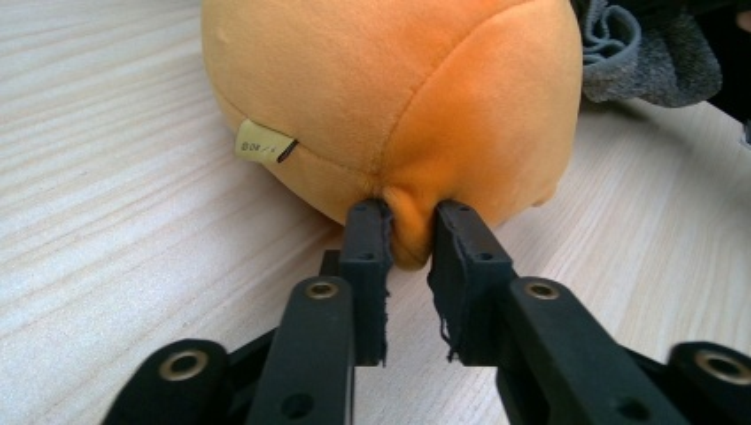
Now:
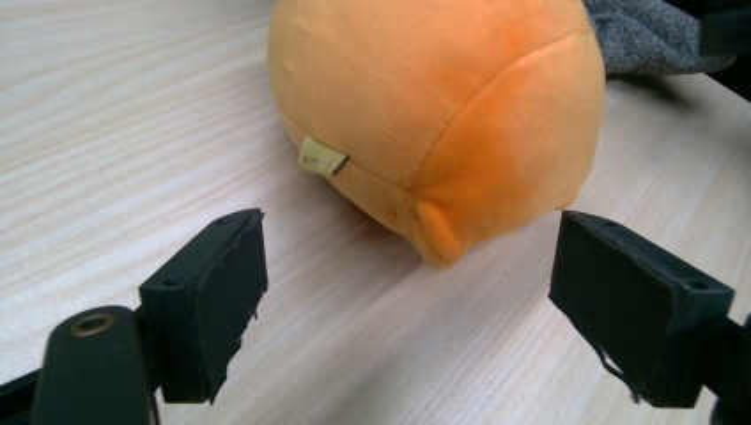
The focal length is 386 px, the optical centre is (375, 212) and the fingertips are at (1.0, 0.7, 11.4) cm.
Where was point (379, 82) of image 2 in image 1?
[330, 43]
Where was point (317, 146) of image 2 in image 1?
[259, 129]
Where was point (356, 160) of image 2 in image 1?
[307, 143]
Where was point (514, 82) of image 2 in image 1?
[491, 41]
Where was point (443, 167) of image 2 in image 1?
[412, 144]
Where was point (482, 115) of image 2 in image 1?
[456, 80]
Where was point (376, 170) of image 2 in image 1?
[331, 154]
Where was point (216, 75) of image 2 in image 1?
[147, 67]
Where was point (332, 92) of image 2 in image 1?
[273, 61]
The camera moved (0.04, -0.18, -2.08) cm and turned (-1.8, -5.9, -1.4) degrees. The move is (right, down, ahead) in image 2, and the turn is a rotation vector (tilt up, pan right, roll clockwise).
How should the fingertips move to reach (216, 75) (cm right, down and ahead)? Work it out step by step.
In image 1: (147, 67)
Lens distortion: small
Without the rotation = (147, 67) rotated by (1.8, 5.9, 1.4) degrees = (199, 56)
Shift in y = 56 − 75 = -19 px
Pixels from centre = 56 − 212 = -156 px
Depth = (focal length × move down − pixels from centre × move ahead) ÷ shift = (386 × (-0.18) − (-156) × (-2.08)) ÷ (-19) = (-69.48 − 324.48) ÷ (-19) = -393.96 ÷ (-19) = 20.7 cm
Right of the camera = (x − centre x) × depth ÷ focal length = (216 − 375) × 20.7 ÷ 386 = -8.5 cm
Down from the camera = (y − centre y) × depth ÷ focal length = (75 − 212) × 20.7 ÷ 386 = -7.3 cm
From the fingertips = (right, down, depth) − fingertips = (-8.5, -7.3, 20.7) − (1.0, 0.7, 11.4) = (-9.5, -8.0, 9.3) cm
Between the fingers? no
